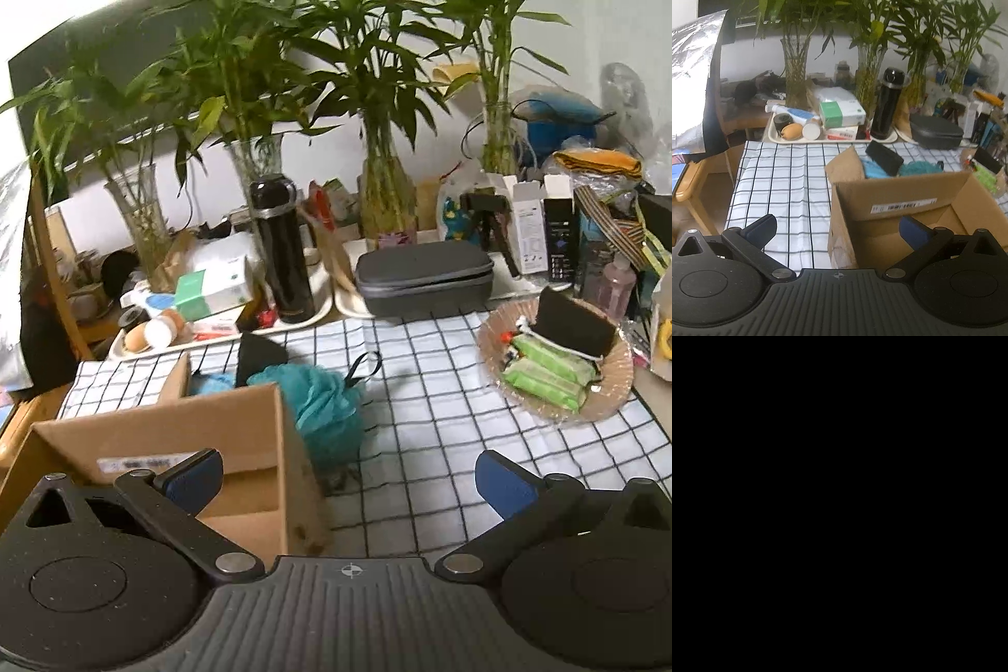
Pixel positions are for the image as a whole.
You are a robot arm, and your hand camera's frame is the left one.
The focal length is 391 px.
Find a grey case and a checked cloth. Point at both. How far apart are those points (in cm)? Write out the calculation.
Grey case: pixel (424, 276), depth ≈ 52.9 cm
Checked cloth: pixel (434, 414), depth ≈ 44.3 cm
Difference in the image plane ≈ 17.8 cm
Depth difference = 52.9 - 44.3 = 8.6 cm
Distance = sqrt(difference in the image plane^2 + depth difference^2) = sqrt(17.8^2 + 8.6^2) = 19.8 cm
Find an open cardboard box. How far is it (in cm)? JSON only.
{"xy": [160, 440], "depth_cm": 28.7}
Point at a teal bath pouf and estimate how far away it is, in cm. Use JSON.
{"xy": [328, 401], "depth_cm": 37.9}
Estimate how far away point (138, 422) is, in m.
0.278
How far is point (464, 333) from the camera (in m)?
0.546
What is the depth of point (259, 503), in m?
0.349
